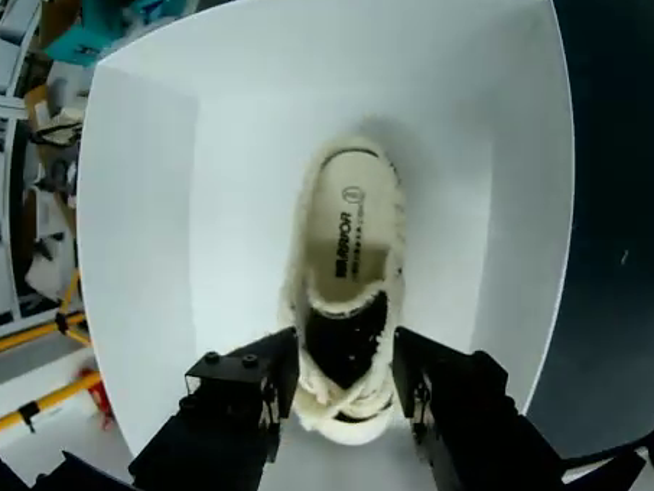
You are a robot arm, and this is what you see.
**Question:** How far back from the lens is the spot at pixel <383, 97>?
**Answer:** 9.2 inches

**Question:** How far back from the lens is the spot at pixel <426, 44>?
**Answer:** 5.8 inches

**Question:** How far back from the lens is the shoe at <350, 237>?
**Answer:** 9.1 inches

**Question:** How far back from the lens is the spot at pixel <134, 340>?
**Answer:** 9.3 inches

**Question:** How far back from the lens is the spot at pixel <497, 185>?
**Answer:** 8.0 inches

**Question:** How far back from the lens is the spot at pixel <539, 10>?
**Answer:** 3.2 inches

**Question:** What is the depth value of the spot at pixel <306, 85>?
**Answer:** 9.7 inches

